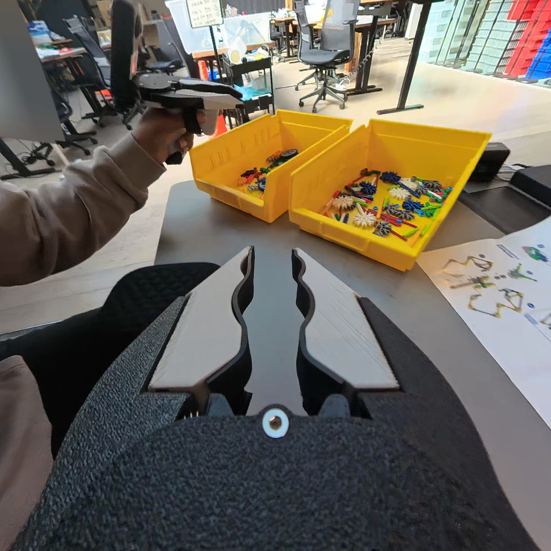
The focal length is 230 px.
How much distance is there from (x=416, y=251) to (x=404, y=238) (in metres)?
0.097

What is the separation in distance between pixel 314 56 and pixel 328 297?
12.491 feet

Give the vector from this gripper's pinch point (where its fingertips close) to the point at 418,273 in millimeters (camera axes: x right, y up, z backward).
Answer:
(209, -12, -185)

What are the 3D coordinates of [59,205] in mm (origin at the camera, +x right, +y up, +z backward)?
(-340, 110, -364)

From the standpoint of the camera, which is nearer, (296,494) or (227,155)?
(296,494)

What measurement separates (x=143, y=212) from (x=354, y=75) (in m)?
4.084

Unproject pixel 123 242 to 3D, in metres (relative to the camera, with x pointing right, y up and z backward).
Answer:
(-1.038, 0.229, -1.583)

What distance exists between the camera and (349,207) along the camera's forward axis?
44.1cm

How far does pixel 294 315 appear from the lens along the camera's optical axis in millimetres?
311

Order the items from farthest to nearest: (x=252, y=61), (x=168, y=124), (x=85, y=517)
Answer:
(x=252, y=61) > (x=168, y=124) > (x=85, y=517)

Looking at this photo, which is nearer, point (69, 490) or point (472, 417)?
point (69, 490)

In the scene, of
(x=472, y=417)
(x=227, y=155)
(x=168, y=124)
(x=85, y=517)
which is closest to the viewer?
(x=85, y=517)

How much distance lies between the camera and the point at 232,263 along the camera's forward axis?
11.8 cm

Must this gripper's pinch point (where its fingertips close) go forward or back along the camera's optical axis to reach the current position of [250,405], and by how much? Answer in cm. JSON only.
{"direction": "forward", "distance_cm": 9.3}

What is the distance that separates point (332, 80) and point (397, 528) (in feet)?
16.668

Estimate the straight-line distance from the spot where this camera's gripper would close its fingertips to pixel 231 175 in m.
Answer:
0.469

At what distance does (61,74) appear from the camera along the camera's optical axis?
3830 millimetres

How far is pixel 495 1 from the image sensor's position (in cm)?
332.0

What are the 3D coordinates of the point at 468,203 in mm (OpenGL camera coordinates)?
(361, 134, -432)

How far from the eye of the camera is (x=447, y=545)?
1.46 inches

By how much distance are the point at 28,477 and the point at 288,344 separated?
0.313 meters

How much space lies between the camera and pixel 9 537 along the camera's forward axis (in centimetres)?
21.4

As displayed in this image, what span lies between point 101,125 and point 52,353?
4657 millimetres

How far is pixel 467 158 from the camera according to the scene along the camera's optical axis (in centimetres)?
41.7

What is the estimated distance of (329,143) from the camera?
1.493ft

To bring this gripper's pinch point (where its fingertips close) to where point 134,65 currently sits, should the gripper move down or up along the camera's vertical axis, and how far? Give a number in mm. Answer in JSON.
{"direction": "up", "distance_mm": 282}
